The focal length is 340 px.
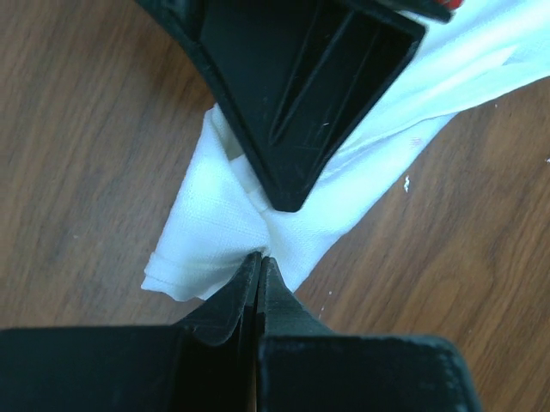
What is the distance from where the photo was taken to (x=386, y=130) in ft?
0.545

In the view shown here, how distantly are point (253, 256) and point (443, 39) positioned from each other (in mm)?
142

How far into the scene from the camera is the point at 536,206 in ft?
0.641

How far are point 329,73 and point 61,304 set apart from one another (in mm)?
170

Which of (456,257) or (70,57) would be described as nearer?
(70,57)

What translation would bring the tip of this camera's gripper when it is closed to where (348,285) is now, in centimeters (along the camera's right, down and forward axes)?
(4.6, 1.8, 3.8)

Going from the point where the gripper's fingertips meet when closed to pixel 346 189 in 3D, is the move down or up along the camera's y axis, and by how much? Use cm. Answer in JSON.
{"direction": "up", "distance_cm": 3.4}

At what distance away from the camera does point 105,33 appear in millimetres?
158

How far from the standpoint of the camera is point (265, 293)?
0.098 metres

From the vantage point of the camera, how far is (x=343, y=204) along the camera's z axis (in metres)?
0.162

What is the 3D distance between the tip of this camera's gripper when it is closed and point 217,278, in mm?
22

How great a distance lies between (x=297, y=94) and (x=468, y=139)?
127mm

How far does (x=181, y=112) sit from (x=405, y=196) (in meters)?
0.126

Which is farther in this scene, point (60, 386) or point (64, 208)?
point (64, 208)

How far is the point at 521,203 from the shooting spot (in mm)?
194

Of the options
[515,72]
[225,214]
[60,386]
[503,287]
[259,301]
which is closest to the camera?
[60,386]

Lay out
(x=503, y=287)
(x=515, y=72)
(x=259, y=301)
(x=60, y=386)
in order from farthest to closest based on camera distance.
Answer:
1. (x=503, y=287)
2. (x=515, y=72)
3. (x=259, y=301)
4. (x=60, y=386)

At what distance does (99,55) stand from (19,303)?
0.425 ft

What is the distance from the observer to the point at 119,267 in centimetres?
17.1

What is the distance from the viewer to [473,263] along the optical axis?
195mm

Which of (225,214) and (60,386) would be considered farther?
(225,214)

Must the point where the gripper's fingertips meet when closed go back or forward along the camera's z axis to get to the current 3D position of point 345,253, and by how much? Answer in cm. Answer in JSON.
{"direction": "forward", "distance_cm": 3.6}

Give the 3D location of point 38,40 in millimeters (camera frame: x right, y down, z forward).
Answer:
(-114, -79, 155)

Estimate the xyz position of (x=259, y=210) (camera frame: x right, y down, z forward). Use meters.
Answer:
(-0.010, 0.001, 0.149)

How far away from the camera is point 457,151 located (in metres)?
0.186

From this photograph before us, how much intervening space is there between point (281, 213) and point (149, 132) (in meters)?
0.078

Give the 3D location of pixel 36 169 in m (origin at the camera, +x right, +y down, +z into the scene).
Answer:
(-0.119, -0.019, 0.161)
